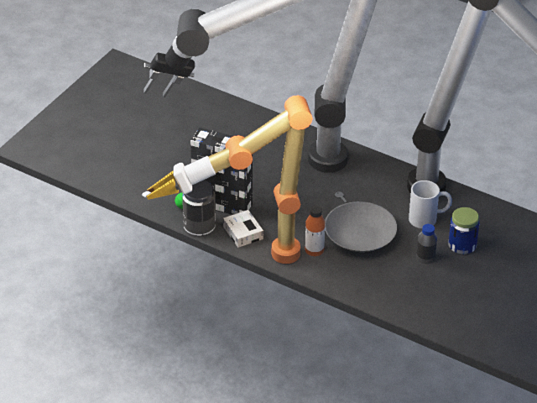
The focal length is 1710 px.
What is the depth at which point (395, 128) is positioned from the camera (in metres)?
5.827

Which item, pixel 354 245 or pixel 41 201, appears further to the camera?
pixel 41 201

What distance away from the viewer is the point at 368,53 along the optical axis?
614.1 centimetres

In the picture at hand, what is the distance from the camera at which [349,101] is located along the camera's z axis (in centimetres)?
593.5

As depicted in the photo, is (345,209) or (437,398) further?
(437,398)

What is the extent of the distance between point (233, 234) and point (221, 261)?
101.0 centimetres

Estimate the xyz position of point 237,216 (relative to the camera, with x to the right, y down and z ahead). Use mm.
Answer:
(-78, 38, 4372)

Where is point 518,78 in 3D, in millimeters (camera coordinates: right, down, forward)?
(882, -434, 6037)

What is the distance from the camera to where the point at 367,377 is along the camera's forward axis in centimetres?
497.5

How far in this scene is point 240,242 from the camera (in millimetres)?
4321

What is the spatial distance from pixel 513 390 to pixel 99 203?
1.352 meters

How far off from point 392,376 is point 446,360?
176 mm

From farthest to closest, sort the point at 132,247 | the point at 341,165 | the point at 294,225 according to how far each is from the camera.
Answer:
1. the point at 132,247
2. the point at 341,165
3. the point at 294,225

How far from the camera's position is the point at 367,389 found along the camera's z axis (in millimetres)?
4941

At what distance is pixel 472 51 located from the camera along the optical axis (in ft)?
13.610

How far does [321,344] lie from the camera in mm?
5071

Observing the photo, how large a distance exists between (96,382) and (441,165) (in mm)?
1448
